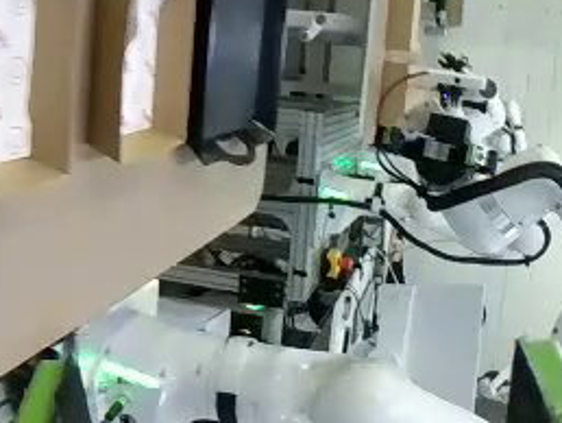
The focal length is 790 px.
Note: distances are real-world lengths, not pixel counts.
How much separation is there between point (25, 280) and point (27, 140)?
10.1 centimetres

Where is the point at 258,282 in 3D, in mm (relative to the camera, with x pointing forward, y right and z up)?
(2713, -79, -245)

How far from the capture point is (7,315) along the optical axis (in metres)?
0.516

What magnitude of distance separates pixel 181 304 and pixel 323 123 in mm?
770

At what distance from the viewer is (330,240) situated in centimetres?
275.9

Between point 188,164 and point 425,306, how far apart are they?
7.014ft

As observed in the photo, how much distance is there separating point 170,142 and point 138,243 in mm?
99

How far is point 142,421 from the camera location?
995mm

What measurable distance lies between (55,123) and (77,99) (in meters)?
0.062

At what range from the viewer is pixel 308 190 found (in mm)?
2569

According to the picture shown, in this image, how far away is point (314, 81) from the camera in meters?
2.893

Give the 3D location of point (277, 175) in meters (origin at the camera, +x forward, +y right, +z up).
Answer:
(2.620, -0.011, 0.118)

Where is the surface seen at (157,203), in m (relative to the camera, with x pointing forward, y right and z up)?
(0.773, -0.121, 0.006)

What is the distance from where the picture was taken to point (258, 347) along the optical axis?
0.996 metres

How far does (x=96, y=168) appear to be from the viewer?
24.87 inches

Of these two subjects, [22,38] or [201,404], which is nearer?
[22,38]

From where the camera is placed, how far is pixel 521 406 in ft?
0.420

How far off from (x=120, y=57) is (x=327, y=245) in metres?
2.204

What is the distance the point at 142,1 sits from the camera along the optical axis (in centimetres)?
63.8
